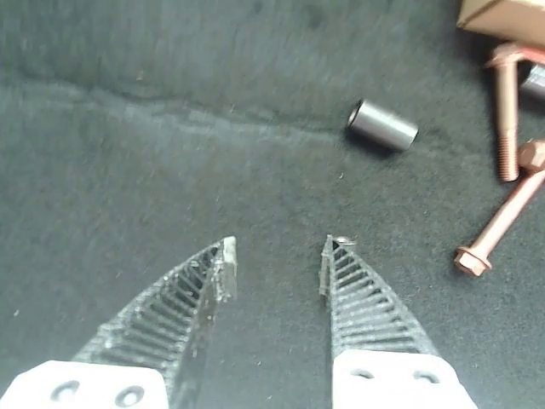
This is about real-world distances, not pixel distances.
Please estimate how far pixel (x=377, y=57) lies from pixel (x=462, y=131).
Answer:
About 6.3 cm
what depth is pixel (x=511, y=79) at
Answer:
About 20.7 cm
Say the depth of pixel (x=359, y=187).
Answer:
About 21.4 cm
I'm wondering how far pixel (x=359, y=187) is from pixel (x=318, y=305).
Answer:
About 7.0 cm
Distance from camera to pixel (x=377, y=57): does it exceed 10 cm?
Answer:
Yes
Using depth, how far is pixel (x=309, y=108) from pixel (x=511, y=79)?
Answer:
About 10.8 cm
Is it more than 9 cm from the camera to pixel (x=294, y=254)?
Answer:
Yes
